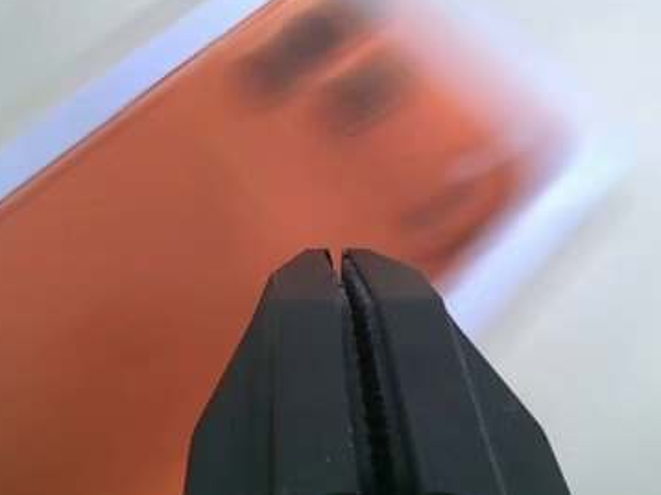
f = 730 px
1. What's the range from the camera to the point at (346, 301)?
8.1 cm
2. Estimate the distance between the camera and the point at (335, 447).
6.2 cm
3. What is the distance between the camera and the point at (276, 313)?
7.6 cm
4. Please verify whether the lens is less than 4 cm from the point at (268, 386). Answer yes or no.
No
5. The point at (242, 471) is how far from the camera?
6.2 cm
